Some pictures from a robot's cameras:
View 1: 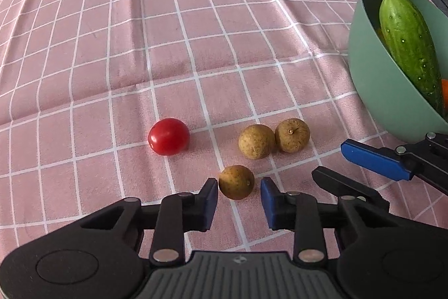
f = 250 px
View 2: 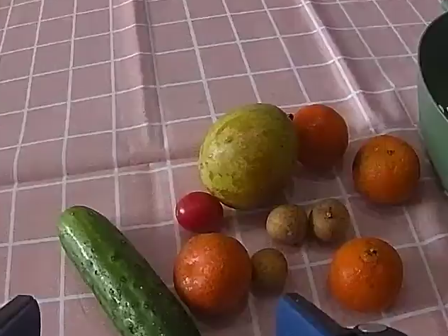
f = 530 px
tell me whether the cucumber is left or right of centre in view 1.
right
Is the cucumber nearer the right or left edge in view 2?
left
